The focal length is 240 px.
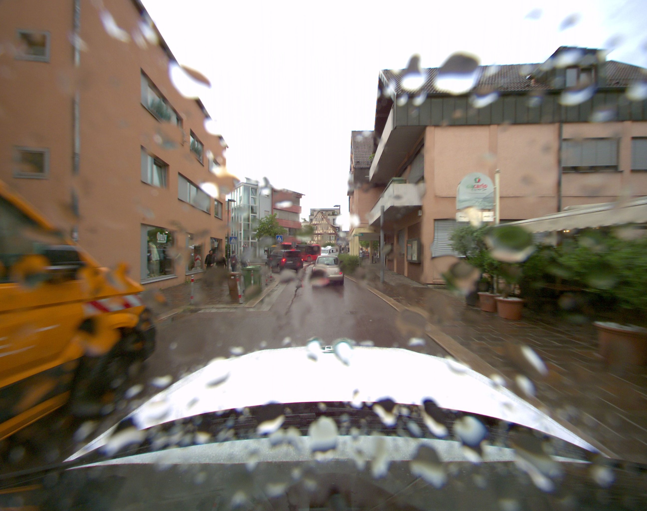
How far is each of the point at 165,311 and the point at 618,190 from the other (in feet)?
55.1

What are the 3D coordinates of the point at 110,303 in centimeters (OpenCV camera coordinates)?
(-223, 49, 247)

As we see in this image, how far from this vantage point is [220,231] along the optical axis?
19.5m

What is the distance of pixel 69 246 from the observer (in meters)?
2.13

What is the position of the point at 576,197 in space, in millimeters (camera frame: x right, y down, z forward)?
(10879, -2438, 10589)

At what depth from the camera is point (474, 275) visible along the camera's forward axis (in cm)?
697

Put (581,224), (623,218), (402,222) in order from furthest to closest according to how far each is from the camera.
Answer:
1. (402,222)
2. (581,224)
3. (623,218)

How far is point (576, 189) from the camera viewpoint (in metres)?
10.6

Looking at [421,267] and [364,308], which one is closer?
[364,308]

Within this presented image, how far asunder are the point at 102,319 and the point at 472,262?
7.41 metres

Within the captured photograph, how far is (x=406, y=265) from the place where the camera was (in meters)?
14.4

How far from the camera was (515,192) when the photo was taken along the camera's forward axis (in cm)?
1078

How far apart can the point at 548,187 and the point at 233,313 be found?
14.3m

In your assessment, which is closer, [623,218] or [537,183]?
[623,218]

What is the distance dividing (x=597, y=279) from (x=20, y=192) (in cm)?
630

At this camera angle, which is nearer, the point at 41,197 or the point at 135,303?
the point at 41,197

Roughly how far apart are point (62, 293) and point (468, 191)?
8838mm

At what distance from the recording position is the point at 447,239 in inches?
290

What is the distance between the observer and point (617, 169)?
34.7ft

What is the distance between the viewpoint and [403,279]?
1341 centimetres

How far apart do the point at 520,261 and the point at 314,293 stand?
676 cm

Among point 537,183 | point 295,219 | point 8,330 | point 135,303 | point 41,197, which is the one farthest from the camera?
point 295,219

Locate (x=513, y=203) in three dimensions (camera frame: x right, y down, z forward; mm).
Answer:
(8226, -2228, 10730)
